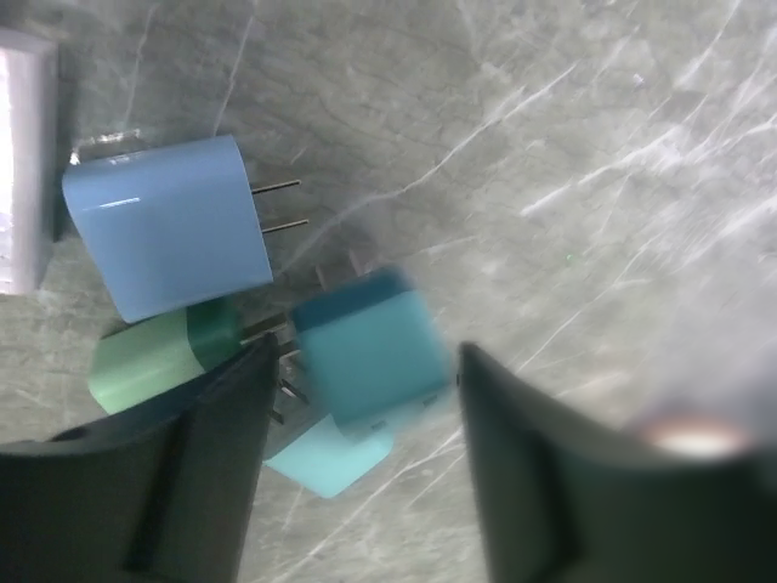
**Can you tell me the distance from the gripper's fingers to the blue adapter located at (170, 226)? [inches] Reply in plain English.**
The blue adapter located at (170, 226) is 2.6 in away.

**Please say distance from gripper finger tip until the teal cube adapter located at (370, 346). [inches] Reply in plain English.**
It's 0.6 in.

